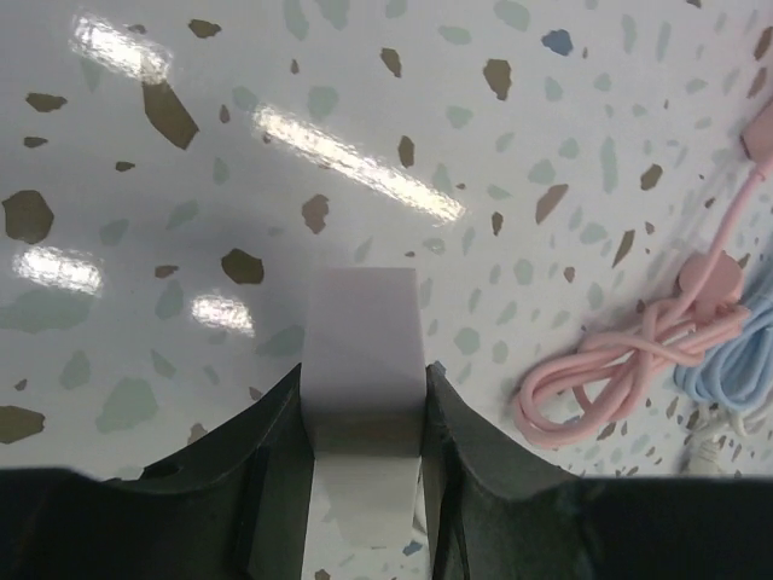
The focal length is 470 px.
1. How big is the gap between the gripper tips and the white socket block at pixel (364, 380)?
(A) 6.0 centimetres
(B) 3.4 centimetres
B
